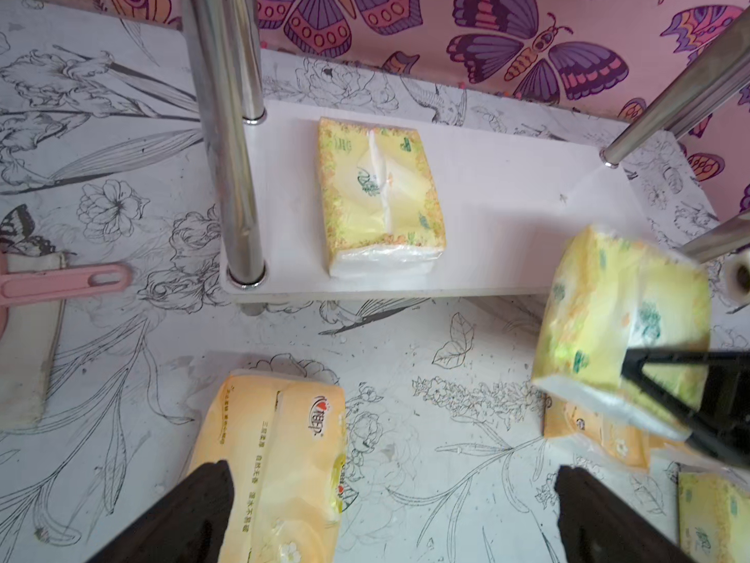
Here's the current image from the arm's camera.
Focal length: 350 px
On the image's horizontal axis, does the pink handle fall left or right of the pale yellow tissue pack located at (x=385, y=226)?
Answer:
left
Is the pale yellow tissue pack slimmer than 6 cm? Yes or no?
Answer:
no
